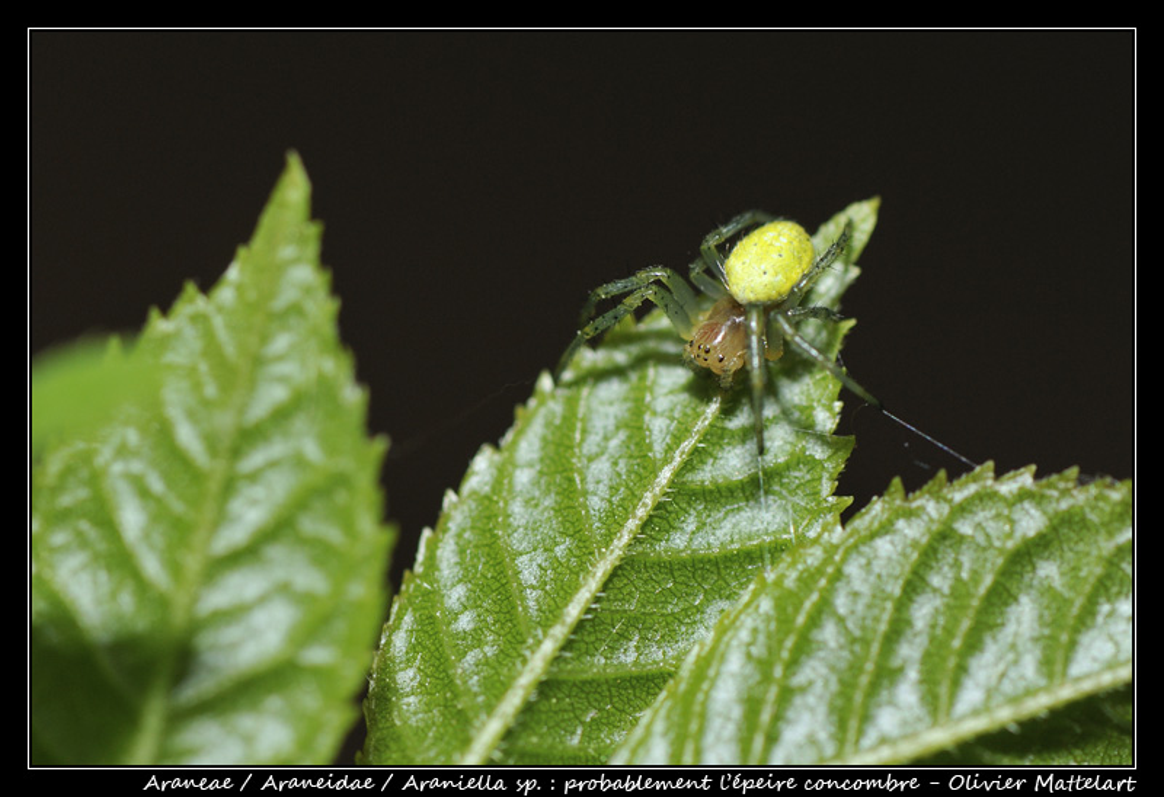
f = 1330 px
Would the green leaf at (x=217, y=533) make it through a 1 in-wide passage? Yes.
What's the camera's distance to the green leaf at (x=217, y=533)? 54 mm.
